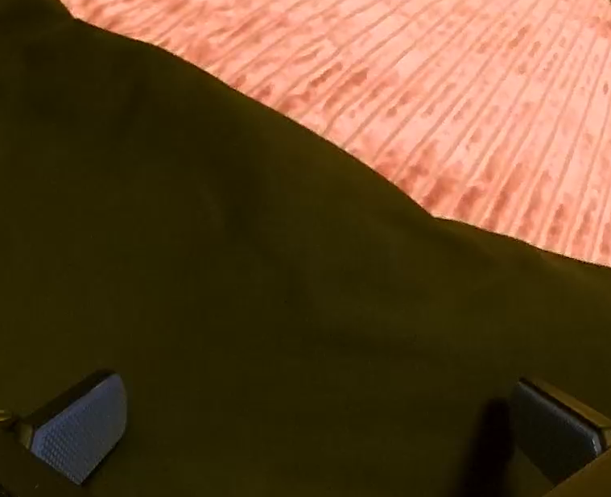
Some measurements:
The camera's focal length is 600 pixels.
### Taking 6 inches as the threshold, is the spot at pixel (71, 26) beyond it from the camera?
Yep.

### Say whether the pink bedspread at pixel (472, 26) is located less than 7 inches from the camera that shot this.
Nope.

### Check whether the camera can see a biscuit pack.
Nope.

### Tell me how far into the scene the spot at pixel (220, 361) sits, measured from the camera. Report lengths in inches. Number only.
6.0

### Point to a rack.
Not in view.

